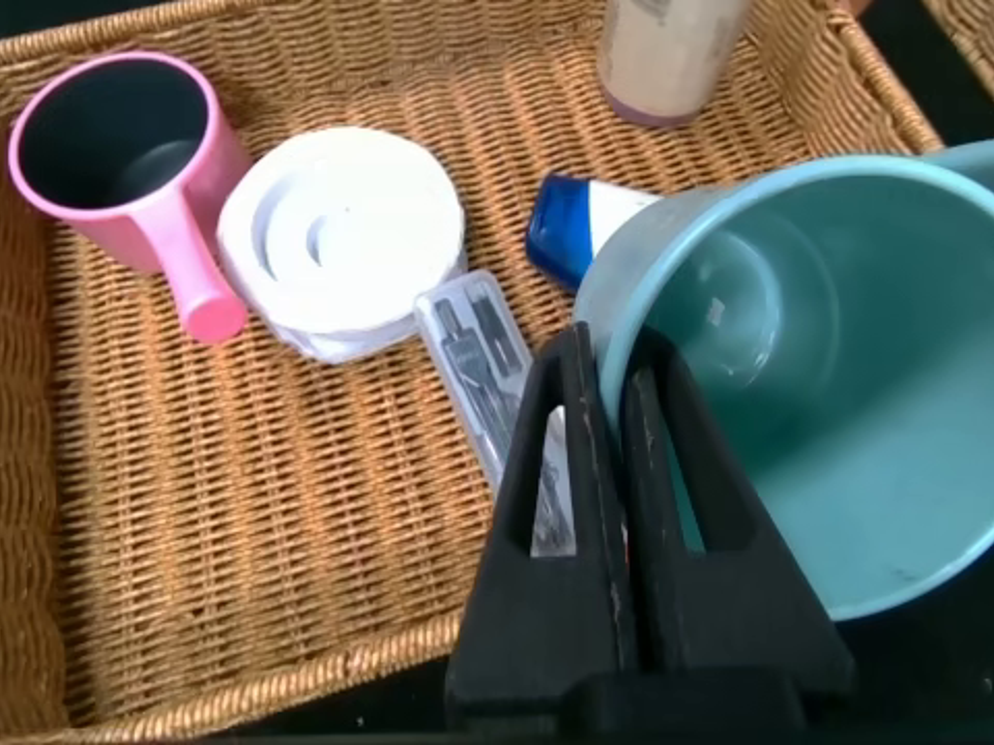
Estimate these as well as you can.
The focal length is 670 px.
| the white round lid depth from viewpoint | 29.6 cm. |
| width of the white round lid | 10.1 cm. |
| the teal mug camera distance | 16.1 cm. |
